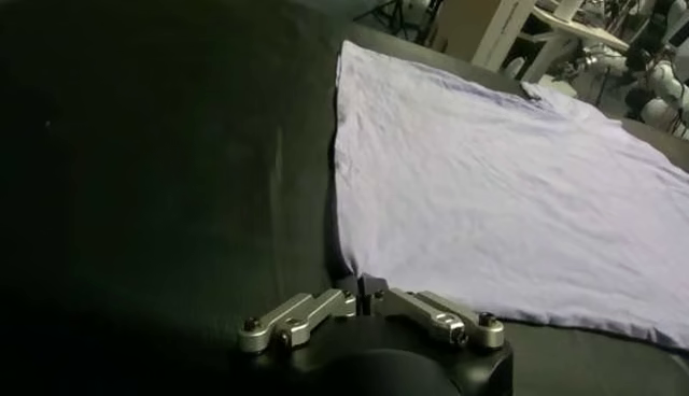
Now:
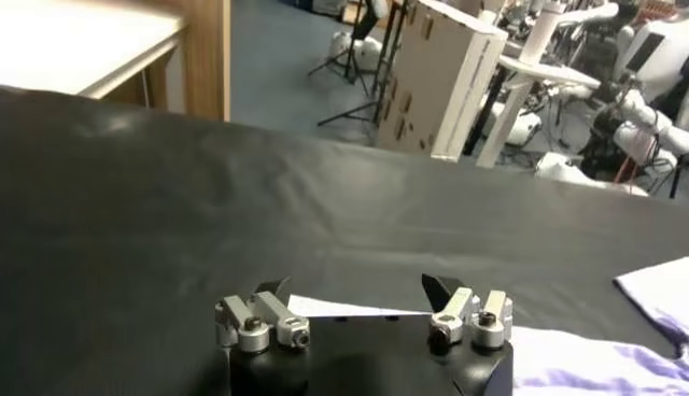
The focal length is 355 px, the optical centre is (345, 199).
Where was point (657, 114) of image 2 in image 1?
[683, 88]
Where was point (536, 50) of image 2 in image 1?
[571, 8]
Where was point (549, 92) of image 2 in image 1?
[587, 60]
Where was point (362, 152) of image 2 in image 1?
[390, 38]
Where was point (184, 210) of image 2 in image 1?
[270, 38]
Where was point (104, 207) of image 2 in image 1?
[223, 26]
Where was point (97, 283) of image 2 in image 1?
[226, 55]
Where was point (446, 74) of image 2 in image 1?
[481, 20]
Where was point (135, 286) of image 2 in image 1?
[246, 61]
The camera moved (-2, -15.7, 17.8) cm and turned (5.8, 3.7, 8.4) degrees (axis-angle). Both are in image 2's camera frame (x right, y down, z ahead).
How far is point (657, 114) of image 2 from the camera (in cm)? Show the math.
In image 1: (683, 88)
Lens distortion: small
With the camera's turn undone = (683, 88) rotated by (-5.8, -3.7, -8.4) degrees = (617, 89)
Shift in x = 617 − 657 = -40 px
Pixels from centre = 617 − 345 = 272 px
Depth = (focal length × move right − pixels from centre × move ahead) / shift = (355 × (-2) − 272 × 17.8) / (-40) = (-710 − 4841.6) / (-40) = -5551.6 / (-40) = 138.8 cm
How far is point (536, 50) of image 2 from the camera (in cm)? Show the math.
In image 1: (571, 8)
Lens distortion: small
With the camera's turn undone = (571, 8) rotated by (-5.8, -3.7, -8.4) degrees = (505, 31)
Shift in x = 505 − 536 = -31 px
Pixels from centre = 505 − 345 = 160 px
Depth = (focal length × move right − pixels from centre × move ahead) / shift = (355 × (-2) − 160 × 17.8) / (-31) = (-710 − 2848) / (-31) = -3558 / (-31) = 114.8 cm
